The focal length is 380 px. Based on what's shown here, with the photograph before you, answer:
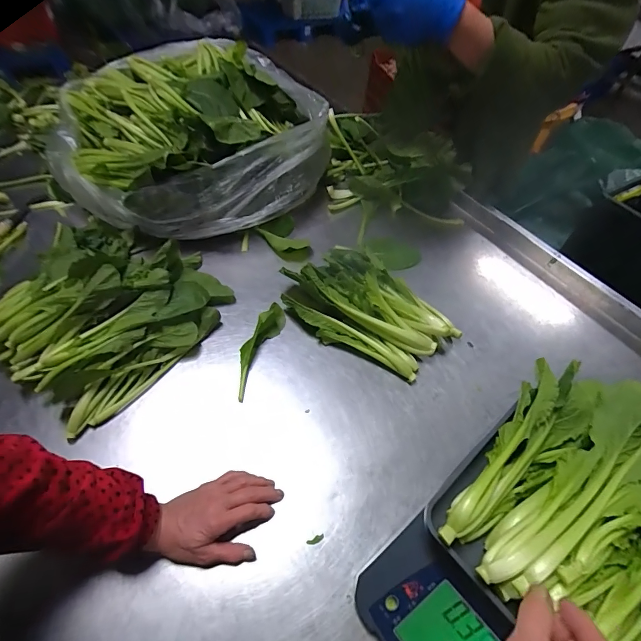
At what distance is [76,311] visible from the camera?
546mm

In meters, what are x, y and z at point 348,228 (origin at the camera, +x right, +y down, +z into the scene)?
(0.063, -0.210, 0.858)

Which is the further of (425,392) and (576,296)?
(576,296)

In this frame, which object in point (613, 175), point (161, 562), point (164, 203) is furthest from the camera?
point (613, 175)

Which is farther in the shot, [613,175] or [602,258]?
[613,175]

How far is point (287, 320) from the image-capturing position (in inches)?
27.27

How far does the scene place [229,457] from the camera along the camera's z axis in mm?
543

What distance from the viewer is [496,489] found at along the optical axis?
1.285ft

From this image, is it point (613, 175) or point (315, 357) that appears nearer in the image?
point (315, 357)

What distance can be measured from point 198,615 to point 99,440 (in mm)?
260

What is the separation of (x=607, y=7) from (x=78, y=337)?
95.3 centimetres

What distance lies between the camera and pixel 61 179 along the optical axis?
2.432 ft

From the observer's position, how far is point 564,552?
34.0cm

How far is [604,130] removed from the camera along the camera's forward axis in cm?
157.1

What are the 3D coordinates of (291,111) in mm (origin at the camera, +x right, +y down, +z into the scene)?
(-69, -505, 905)

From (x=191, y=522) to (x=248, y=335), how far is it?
0.298m

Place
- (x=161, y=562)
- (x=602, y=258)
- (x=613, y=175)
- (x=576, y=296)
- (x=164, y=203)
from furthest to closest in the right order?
(x=613, y=175) > (x=602, y=258) > (x=576, y=296) > (x=164, y=203) > (x=161, y=562)

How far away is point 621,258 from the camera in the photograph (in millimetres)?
1007

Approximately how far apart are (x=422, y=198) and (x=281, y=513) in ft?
2.396

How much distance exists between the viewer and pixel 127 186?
0.688m

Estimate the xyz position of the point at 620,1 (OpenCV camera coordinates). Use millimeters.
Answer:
(463, -492, 578)

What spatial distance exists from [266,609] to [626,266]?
1.153 m

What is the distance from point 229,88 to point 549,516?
94.9 cm
